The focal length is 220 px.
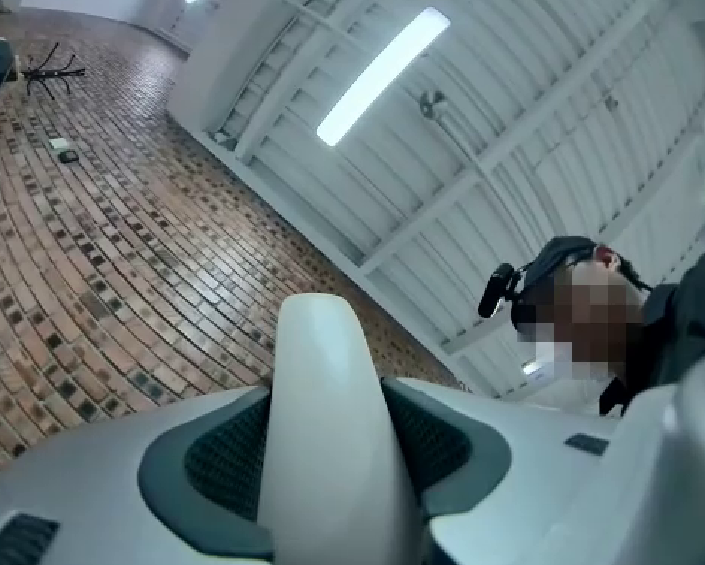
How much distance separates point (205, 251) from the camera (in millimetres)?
953

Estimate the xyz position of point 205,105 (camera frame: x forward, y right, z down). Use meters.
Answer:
(1.299, -1.162, -1.449)

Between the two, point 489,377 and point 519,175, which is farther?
point 489,377

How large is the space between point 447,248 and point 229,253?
1861 mm

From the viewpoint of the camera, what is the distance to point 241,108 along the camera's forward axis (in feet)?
5.262

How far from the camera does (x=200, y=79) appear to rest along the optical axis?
3.827 ft

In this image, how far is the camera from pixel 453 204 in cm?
186.0

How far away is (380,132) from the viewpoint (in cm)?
164.6

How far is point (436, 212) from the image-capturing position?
180.8cm

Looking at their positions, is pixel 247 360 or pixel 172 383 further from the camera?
pixel 247 360

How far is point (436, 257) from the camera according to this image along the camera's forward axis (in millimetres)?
2152

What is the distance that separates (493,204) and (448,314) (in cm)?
125.9

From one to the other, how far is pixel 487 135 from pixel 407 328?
1.836 meters

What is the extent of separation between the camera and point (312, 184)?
1951 mm

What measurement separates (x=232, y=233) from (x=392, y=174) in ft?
4.573

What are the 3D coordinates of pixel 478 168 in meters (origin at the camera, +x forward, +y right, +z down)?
(1.539, 0.995, -0.870)

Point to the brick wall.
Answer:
[24,281]

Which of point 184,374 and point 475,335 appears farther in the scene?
point 475,335
